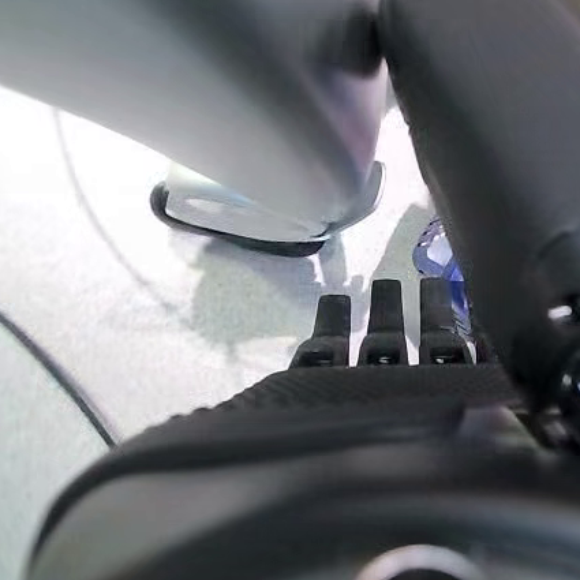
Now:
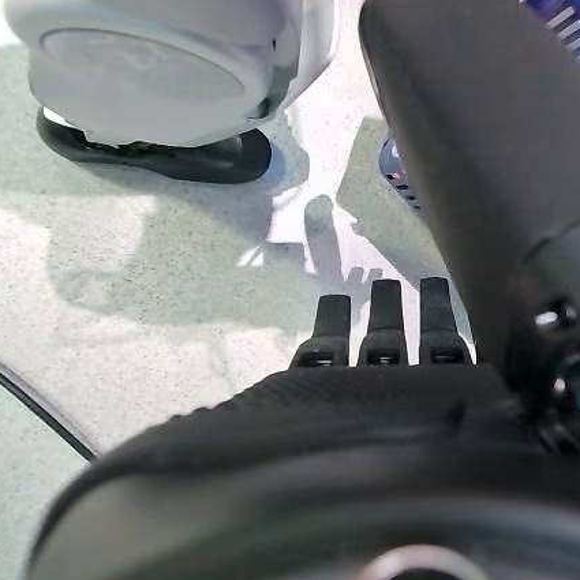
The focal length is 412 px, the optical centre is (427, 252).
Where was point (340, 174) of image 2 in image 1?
[378, 257]
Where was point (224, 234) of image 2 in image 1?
[275, 298]
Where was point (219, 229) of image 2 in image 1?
[272, 294]
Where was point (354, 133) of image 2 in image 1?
[395, 225]
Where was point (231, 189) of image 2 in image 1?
[288, 261]
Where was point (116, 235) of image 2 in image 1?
[190, 290]
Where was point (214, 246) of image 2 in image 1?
[266, 307]
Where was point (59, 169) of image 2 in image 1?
[157, 232]
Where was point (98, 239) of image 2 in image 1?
[176, 291]
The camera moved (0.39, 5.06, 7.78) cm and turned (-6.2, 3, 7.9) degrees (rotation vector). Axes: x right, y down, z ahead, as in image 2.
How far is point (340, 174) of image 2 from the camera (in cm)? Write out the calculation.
In image 1: (378, 257)
Lens distortion: small
With the camera's turn undone = (378, 257) rotated by (6.2, -3, -7.9) degrees = (354, 221)
Disparity in y = 221 - 174 = 47 px
Pixels from centre = 221 - 252 = -31 px
Depth = (focal length * move down - pixels from centre * move ahead) / disparity = (412 * 5.06 - (-31) * 7.78) / 47 = (2084.72 - (-241.18)) / 47 = 2325.9 / 47 = 49.5 cm
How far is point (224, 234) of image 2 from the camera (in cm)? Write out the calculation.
In image 1: (275, 298)
Lens distortion: small
With the camera's turn undone = (275, 298) rotated by (6.2, -3, -7.9) degrees = (256, 276)
Disparity in y = 276 - 234 = 42 px
Pixels from centre = 276 - 252 = 24 px
Depth = (focal length * move down - pixels from centre * move ahead) / disparity = (412 * 5.06 - 24 * 7.78) / 42 = (2084.72 - 186.72) / 42 = 1898 / 42 = 45.2 cm
